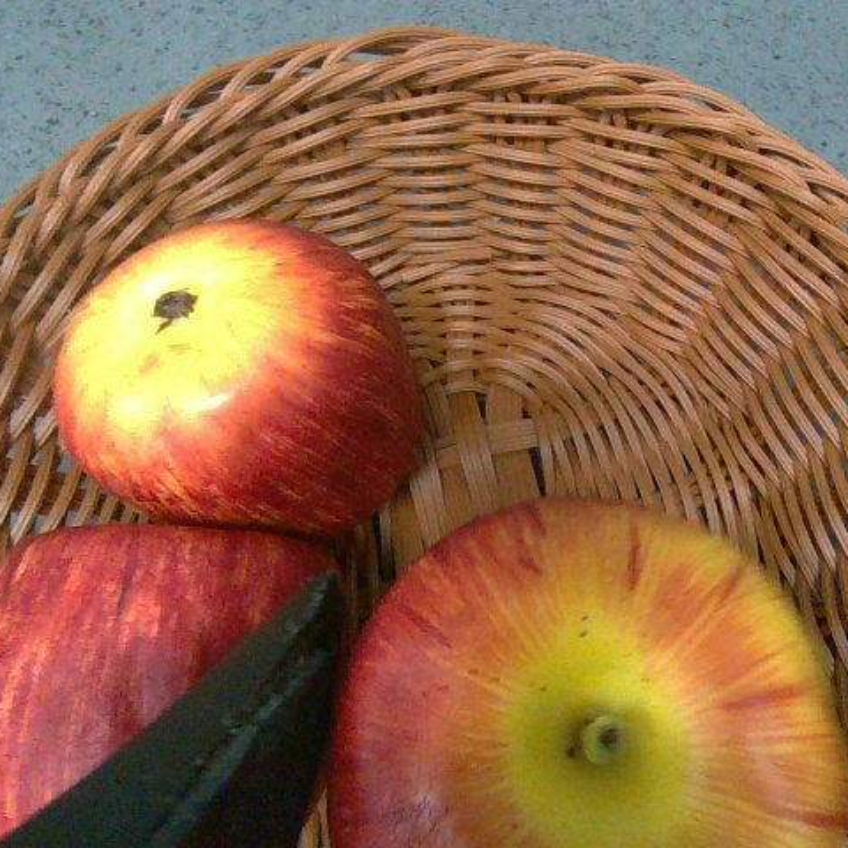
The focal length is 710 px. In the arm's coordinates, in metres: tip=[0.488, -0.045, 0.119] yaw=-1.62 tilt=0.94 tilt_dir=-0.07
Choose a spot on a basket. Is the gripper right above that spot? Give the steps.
Basket: pixel (658, 310)
Going straight down, the gripper lands at: (587, 582)
Gap right in the picture: about 0.031 m
Gap up in the picture: about 0.093 m
Picture right, in the arm's axes = (cos(yaw), sin(yaw)) = (cos(-1.62), sin(-1.62)) = (-0.049, -0.999)
Picture up, in the arm's axes = (-sin(yaw), cos(yaw)) = (0.999, -0.049)
Move = gap right * picture right + gap up * picture up = 0.031 * (-0.049, -0.999) + 0.093 * (0.999, -0.049) = (0.091, -0.036) m
Target = tip + move = (0.488, -0.045) + (0.091, -0.036) = (0.579, -0.081) m
Distance to move = sqrt(0.091^2 + (-0.036)^2) = 0.098 m
Lined up (within 0.02 m)? 0.098 >= 0.02, so no
